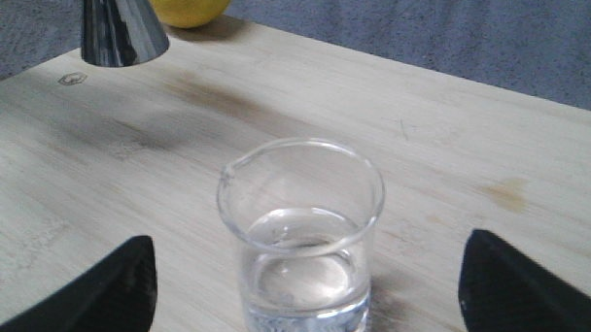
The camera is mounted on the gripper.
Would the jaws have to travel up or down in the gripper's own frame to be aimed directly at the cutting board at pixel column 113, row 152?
down
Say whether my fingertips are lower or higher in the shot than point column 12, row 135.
lower
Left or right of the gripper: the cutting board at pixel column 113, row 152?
left
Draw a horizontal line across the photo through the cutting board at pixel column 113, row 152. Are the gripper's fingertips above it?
no
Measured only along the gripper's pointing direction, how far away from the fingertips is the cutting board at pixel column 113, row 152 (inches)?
5.3
